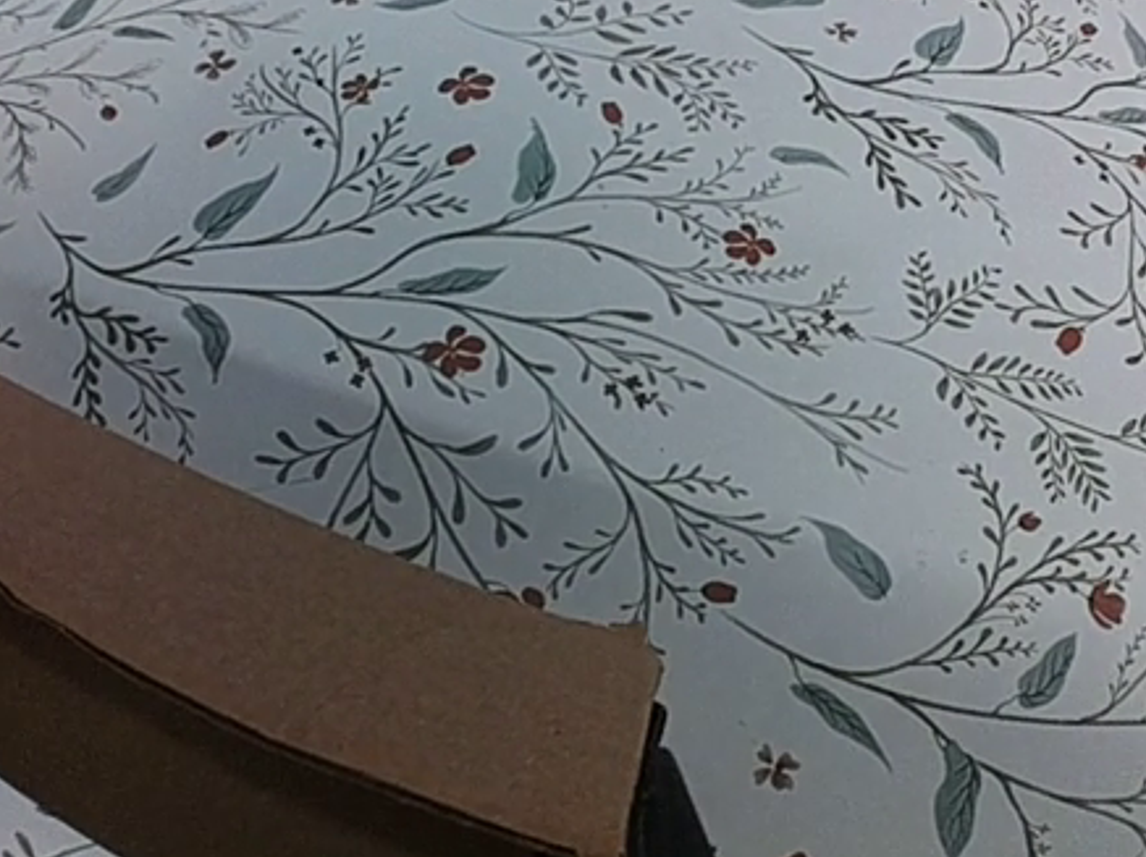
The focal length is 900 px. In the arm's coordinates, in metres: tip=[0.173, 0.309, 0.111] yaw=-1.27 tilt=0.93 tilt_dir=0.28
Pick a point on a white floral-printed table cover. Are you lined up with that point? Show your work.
White floral-printed table cover: pixel (795, 184)
Going straight down, the gripper lands at: (619, 784)
Error right in the picture ≈ 0.059 m
Error up in the picture ≈ 0.165 m
Picture right, in the arm's axes = (cos(yaw), sin(yaw)) = (cos(-1.27), sin(-1.27)) = (0.296, -0.955)
Picture up, in the arm's axes = (-sin(yaw), cos(yaw)) = (0.955, 0.296)
Move = error right · picture right + error up · picture up = 0.059 · (0.296, -0.955) + 0.165 · (0.955, 0.296) = (0.175, -0.008) m
New position = tip + move = (0.173, 0.309) + (0.175, -0.008) = (0.348, 0.301) m
Distance to move = √(0.175² + (-0.008)²) = 0.175 m
Lined up (within 0.02 m)? 0.175 ≥ 0.02, so no
